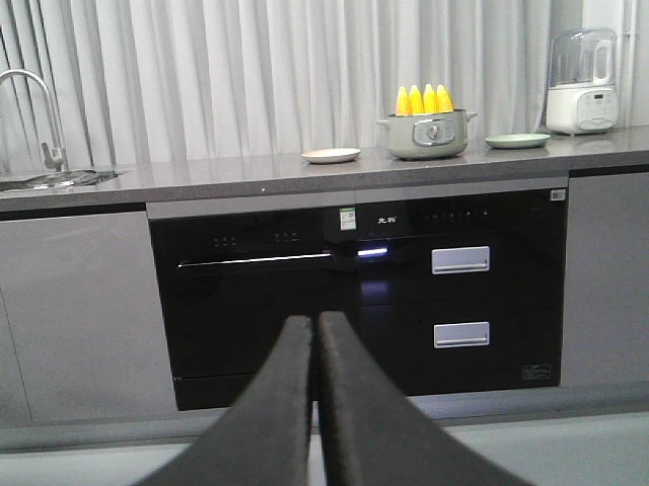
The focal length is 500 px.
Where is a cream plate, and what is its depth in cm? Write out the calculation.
Location: (328, 156)
Edge pixels: (305, 158), (358, 153)
Apparent size = sqrt((358 - 305)^2 + (158 - 153)^2) = 53 px
Actual size ≈ 17.1 cm
Distance = focal length * actual size / apparent size = 500 * 17.1 / 53 = 161.3 cm
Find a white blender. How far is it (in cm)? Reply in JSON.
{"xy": [582, 90], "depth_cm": 172.3}
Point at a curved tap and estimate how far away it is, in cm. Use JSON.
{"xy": [55, 157], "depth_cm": 183.9}
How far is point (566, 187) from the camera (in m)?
1.385
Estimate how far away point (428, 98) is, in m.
1.599
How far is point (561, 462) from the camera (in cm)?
138.4
